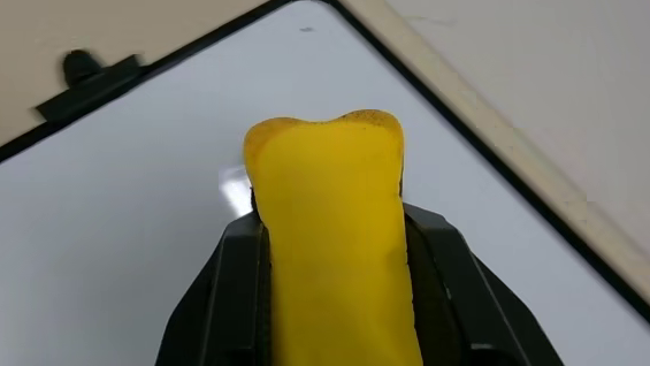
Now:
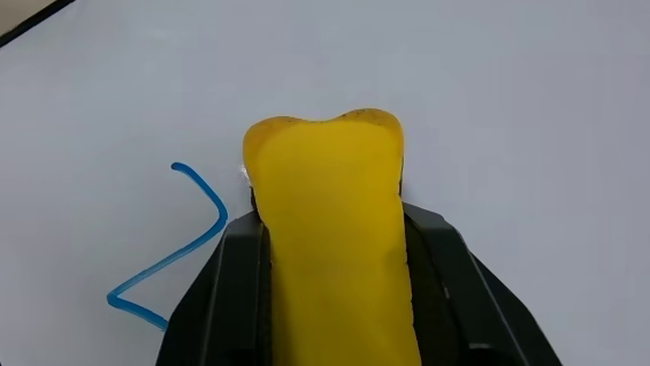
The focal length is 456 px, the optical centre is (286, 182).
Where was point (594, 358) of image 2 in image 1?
out of view
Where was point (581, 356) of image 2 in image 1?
out of view
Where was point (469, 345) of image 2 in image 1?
on the gripper
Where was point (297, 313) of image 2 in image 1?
moved
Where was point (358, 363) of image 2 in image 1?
moved
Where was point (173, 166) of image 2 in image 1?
out of view
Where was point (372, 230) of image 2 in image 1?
moved
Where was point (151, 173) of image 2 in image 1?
out of view
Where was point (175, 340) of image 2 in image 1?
on the gripper
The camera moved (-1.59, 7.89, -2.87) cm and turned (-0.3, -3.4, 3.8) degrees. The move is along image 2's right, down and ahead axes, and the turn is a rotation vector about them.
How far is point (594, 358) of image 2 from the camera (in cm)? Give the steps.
In image 1: out of view, so can't triangulate
Depth by eye ≈ 9.1 cm
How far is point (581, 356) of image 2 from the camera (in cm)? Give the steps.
In image 1: out of view, so can't triangulate
Depth by eye ≈ 9.1 cm
